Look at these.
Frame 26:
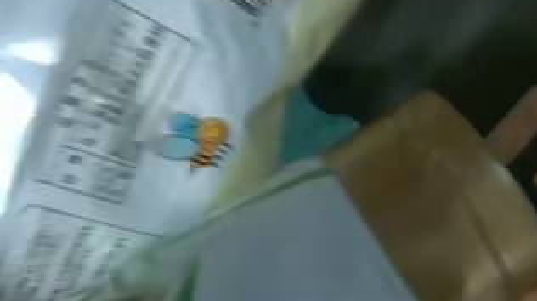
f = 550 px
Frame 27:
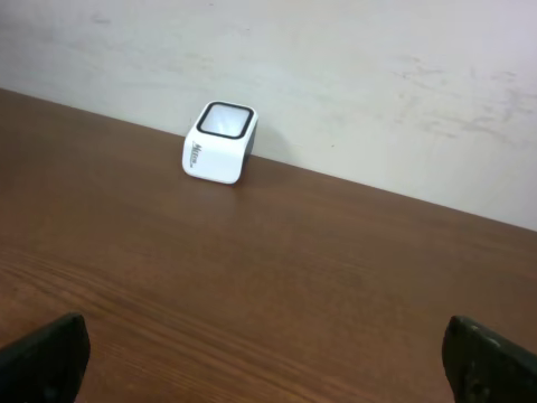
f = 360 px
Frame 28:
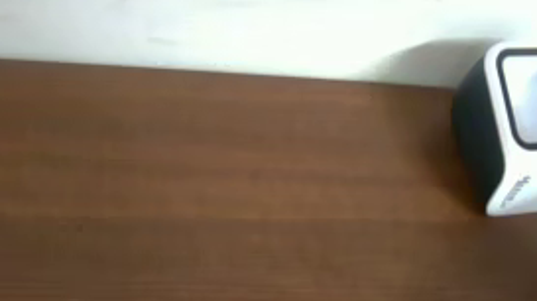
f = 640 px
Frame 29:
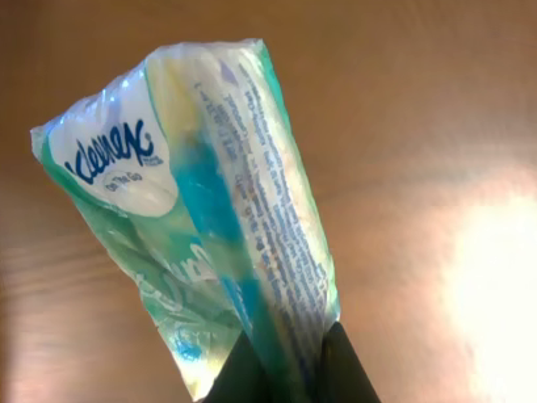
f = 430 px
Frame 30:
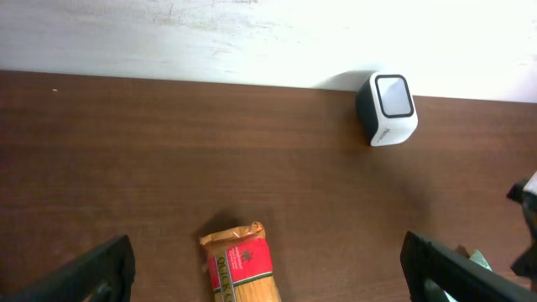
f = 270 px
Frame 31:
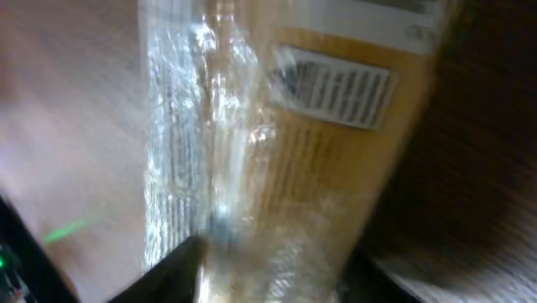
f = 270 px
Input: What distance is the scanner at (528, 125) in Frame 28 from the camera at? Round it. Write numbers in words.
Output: Fifty-one centimetres.
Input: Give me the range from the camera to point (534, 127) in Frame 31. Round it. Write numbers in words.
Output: Six centimetres.
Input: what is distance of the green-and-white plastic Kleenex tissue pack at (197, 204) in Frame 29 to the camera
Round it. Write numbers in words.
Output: Seven centimetres.
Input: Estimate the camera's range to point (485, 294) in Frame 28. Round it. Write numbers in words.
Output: Forty-nine centimetres.
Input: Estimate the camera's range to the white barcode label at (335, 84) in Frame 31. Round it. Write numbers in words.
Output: Six centimetres.
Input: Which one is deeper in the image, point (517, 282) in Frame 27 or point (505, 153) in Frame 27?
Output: Point (505, 153) in Frame 27.
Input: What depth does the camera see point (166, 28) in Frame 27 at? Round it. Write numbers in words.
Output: Sixty-one centimetres.
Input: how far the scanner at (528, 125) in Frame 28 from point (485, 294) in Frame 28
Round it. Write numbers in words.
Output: Fourteen centimetres.
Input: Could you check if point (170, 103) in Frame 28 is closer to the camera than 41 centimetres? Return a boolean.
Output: False
